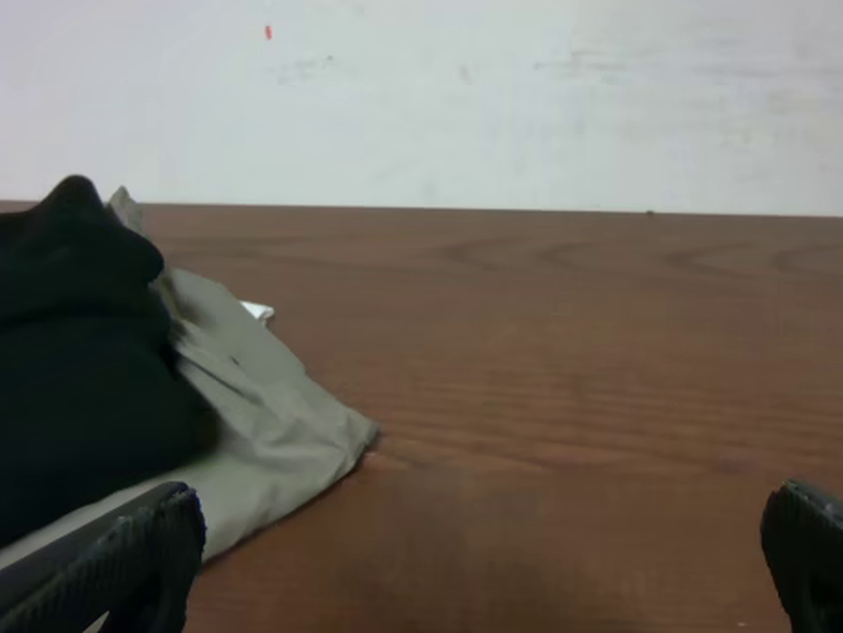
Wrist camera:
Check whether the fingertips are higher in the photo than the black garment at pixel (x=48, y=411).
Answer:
No.
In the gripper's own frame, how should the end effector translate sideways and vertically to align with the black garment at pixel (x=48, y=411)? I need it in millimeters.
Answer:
Move 176mm left and 74mm down.
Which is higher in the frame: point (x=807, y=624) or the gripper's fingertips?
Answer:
The gripper's fingertips are higher in the frame.
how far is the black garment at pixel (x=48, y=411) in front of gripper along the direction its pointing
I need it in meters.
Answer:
Around 0.125m forward.
